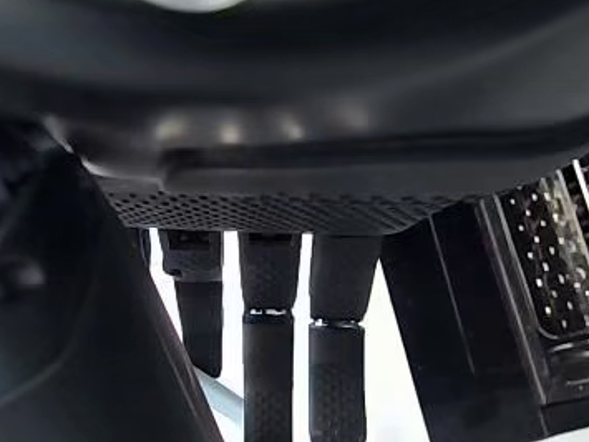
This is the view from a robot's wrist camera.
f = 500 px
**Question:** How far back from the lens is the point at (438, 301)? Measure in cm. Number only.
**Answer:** 35.4

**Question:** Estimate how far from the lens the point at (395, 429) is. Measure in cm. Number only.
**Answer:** 29.5

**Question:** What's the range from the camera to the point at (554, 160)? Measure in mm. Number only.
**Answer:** 63

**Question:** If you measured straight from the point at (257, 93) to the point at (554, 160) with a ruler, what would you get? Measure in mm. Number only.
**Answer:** 36

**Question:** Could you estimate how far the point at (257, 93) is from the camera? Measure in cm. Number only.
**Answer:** 5.3

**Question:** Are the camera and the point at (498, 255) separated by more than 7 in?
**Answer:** Yep

